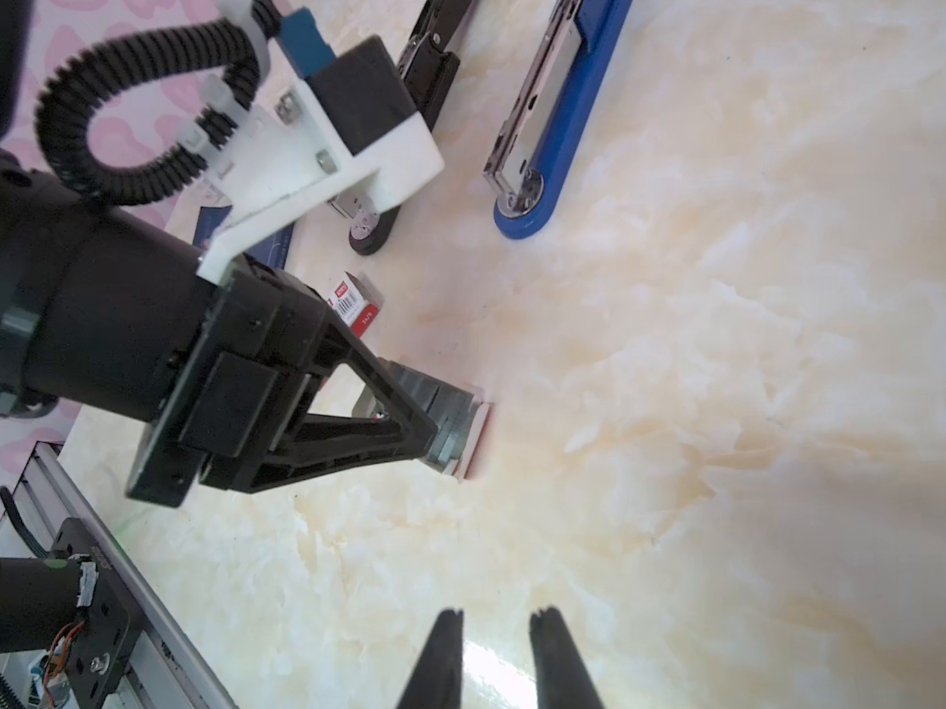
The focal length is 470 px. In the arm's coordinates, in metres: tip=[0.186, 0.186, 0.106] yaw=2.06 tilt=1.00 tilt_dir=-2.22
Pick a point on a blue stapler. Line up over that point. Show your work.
Blue stapler: pixel (583, 81)
Spot straight below the gripper: (639, 611)
Gap right in the image ≈ 0.005 m (measured parallel to the ground, though from here the point appears left of the landing spot)
Gap up in the image ≈ 0.247 m
Image right, in the arm's axes = (cos(yaw), sin(yaw)) = (cos(2.06), sin(2.06)) = (-0.470, 0.883)
Image up, in the arm's axes = (-sin(yaw), cos(yaw)) = (-0.883, -0.470)
Move = gap right × image right + gap up × image up = 0.005 × (-0.470, 0.883) + 0.247 × (-0.883, -0.470) = (-0.220, -0.112) m
Target = tip + move = (0.186, 0.186) + (-0.220, -0.112) = (-0.034, 0.074) m
Distance to move = √((-0.220)² + (-0.112)²) = 0.247 m
Lined up before moving (within 0.02 m)? 0.247 ≥ 0.02, so no
